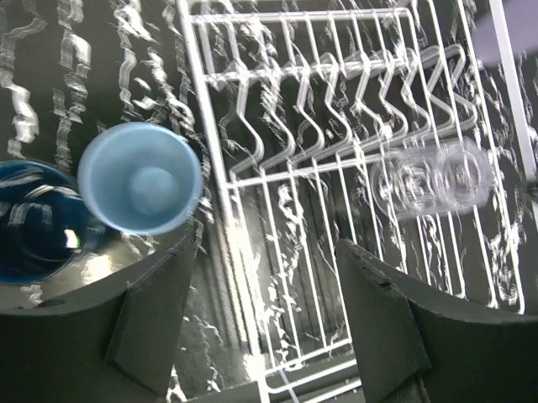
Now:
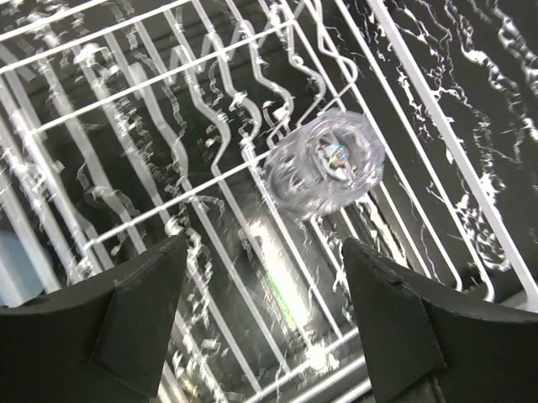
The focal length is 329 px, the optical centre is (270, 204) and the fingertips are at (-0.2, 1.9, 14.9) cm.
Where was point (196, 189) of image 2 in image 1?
[319, 168]
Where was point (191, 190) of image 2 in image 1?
[316, 167]
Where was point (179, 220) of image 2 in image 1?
[292, 189]
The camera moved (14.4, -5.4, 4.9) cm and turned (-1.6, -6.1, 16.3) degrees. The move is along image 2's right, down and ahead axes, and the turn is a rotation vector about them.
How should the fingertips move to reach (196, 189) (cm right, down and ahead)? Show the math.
Match in image 1: (319, 168)
Lens distortion: small
Without the rotation = (319, 168) rotated by (1.6, 6.1, -16.3) degrees = (341, 140)
Parallax in x = 341 - 196 = 145 px
Pixels from centre = 341 - 270 = 71 px
Depth = (focal length * move right - pixels from centre * move ahead) / parallax = (329 * 14.4 - 71 * 4.9) / 145 = (4737.6 - 347.9) / 145 = 4389.7 / 145 = 30.3 cm
Right of the camera = (x - centre x) * depth / focal length = (196 - 270) * 30.3 / 329 = -6.8 cm
Down from the camera = (y - centre y) * depth / focal length = (189 - 204) * 30.3 / 329 = -1.4 cm
From the fingertips = (right, down, depth) - fingertips = (-6.8, -1.4, 30.3) - (-0.2, 1.9, 14.9) = (-6.6, -3.3, 15.4) cm
Would closing now pinch that exact spot? no
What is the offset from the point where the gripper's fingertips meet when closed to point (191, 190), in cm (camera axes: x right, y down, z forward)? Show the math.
Match in image 1: (316, 167)
Lens distortion: small
Without the rotation = (316, 167) rotated by (1.6, 6.1, -16.3) degrees = (338, 140)
Parallax in x = 338 - 191 = 147 px
Pixels from centre = 338 - 270 = 68 px
Depth = (focal length * move right - pixels from centre * move ahead) / parallax = (329 * 14.4 - 68 * 4.9) / 147 = (4737.6 - 333.2) / 147 = 4404.4 / 147 = 30.0 cm
Right of the camera = (x - centre x) * depth / focal length = (191 - 270) * 30.0 / 329 = -7.2 cm
Down from the camera = (y - centre y) * depth / focal length = (190 - 204) * 30.0 / 329 = -1.3 cm
From the fingertips = (right, down, depth) - fingertips = (-7.2, -1.3, 30.0) - (-0.2, 1.9, 14.9) = (-7.0, -3.2, 15.1) cm
Would closing now pinch that exact spot? no
